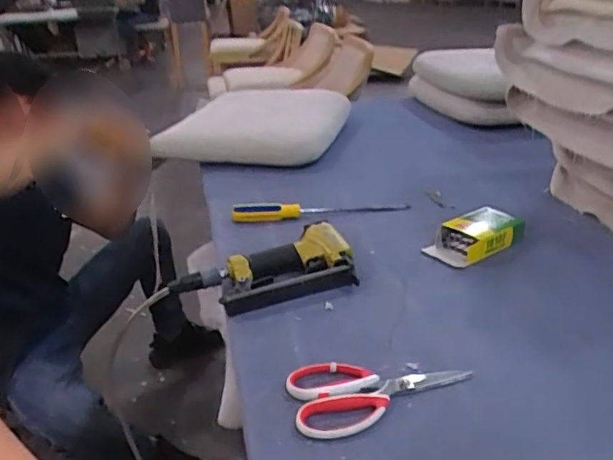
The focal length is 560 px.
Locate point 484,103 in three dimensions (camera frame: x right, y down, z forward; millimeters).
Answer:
(425, -303, 1338)

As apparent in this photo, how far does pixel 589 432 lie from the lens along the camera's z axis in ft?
1.790

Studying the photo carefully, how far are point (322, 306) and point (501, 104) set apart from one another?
0.811 metres

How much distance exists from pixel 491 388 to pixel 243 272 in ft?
1.176

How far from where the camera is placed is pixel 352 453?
0.514m

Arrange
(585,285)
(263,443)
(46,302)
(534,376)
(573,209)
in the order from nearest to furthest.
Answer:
(263,443) < (534,376) < (585,285) < (573,209) < (46,302)

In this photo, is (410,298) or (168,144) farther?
(168,144)

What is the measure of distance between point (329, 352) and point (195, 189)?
32.16 inches

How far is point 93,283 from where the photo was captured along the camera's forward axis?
5.600ft

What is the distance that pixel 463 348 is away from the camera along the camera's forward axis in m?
0.648

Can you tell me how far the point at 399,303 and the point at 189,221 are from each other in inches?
34.72

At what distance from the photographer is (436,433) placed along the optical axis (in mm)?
551

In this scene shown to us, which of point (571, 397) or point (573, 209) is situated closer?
point (571, 397)

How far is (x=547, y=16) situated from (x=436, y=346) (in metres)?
0.652

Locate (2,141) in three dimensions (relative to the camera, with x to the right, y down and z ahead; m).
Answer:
(-0.754, -0.221, 1.388)

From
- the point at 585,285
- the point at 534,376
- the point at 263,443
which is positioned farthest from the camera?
the point at 585,285

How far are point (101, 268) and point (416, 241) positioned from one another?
1059 millimetres

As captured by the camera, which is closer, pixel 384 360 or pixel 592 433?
pixel 592 433

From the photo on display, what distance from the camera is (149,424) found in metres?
1.732

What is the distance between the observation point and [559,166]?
1027 millimetres

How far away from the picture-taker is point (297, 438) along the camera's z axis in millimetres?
537

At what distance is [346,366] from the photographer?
2.020 feet

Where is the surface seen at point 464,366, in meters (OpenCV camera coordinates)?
(0.174, 0.151, 0.616)
